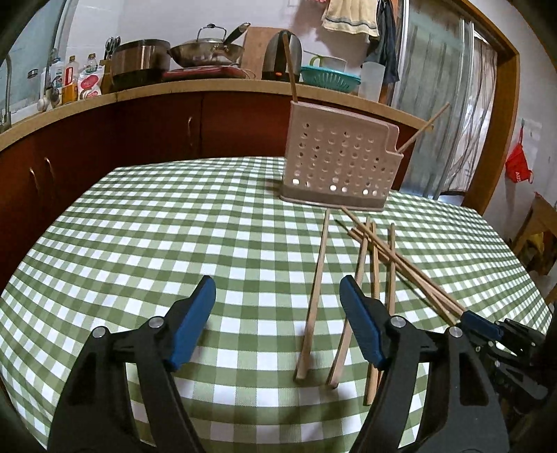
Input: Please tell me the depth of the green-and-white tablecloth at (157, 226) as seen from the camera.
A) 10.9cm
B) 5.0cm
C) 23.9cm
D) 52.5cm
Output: C)
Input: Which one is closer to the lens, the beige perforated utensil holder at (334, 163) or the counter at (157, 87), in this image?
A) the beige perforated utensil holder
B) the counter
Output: A)
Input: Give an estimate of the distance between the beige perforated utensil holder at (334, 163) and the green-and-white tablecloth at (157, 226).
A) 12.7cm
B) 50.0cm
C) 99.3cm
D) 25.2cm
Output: D)
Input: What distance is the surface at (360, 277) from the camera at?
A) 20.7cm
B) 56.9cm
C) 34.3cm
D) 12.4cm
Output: A)
